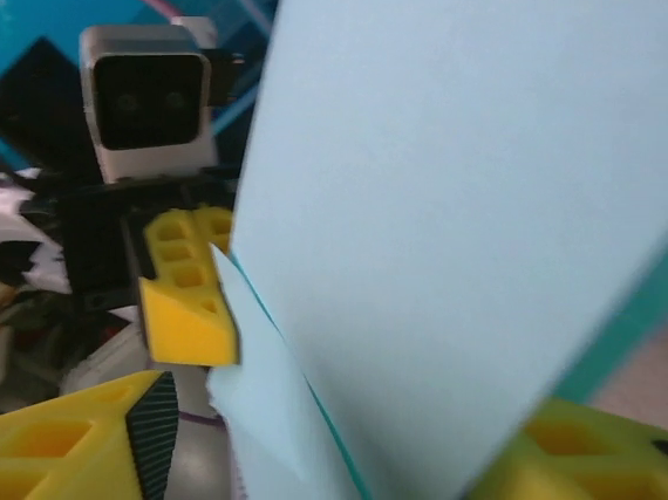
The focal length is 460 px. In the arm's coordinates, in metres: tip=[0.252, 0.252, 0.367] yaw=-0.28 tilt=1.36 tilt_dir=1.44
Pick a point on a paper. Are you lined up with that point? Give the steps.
Paper: at (288, 458)
Where the gripper would land, going straight down: (313, 402)
Offset right in the image ≈ -0.022 m
Offset up in the image ≈ 0.000 m
Image right, in the arm's axes = (cos(yaw), sin(yaw)) = (cos(-0.28), sin(-0.28)) = (0.961, -0.276)
Image up, in the arm's axes = (-sin(yaw), cos(yaw)) = (0.276, 0.961)
Move = offset right · image right + offset up · image up = -0.022 · (0.961, -0.276) + 0.000 · (0.276, 0.961) = (-0.021, 0.006) m
Goal = tip + move = (0.252, 0.252) + (-0.021, 0.006) = (0.231, 0.258) m
Length of the move = √((-0.021)² + 0.006²) = 0.022 m
Lined up (within 0.02 m)? 0.022 ≥ 0.02, so no
